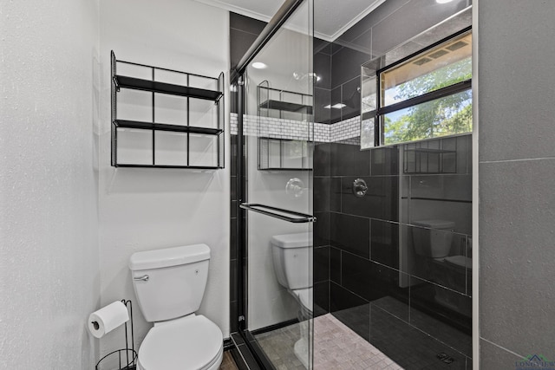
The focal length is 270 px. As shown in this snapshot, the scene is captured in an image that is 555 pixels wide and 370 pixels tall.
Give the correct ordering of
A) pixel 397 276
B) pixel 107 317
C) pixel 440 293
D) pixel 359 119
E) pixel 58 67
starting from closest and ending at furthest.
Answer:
pixel 58 67, pixel 107 317, pixel 440 293, pixel 397 276, pixel 359 119

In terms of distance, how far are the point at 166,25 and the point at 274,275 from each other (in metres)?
1.71

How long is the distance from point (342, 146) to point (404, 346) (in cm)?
148

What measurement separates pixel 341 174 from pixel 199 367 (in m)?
1.66

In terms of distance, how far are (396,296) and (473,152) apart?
140 centimetres

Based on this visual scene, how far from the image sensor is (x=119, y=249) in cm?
161

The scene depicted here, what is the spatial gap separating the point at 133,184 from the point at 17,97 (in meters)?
1.07

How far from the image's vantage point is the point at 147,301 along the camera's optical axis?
4.90ft

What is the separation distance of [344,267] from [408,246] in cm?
65

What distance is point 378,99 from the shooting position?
1990 mm

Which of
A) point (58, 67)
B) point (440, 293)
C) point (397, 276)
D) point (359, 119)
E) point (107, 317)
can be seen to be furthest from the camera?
point (359, 119)

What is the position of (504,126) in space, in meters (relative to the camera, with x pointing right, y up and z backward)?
(0.51, 0.13, -0.60)

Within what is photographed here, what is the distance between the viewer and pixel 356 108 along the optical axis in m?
2.09

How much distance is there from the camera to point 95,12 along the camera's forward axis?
149 cm

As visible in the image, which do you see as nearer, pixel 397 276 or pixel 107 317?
pixel 107 317

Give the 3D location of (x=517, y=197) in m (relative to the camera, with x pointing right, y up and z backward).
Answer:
(0.52, -0.03, -0.57)

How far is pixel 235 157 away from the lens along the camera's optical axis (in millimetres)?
1910

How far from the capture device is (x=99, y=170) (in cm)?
155

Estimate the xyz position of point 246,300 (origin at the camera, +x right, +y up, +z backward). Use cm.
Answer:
(-21, -79, -182)

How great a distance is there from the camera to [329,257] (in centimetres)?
233

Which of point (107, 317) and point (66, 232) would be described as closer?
point (66, 232)

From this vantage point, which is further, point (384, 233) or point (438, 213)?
point (384, 233)

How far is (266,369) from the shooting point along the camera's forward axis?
1483mm
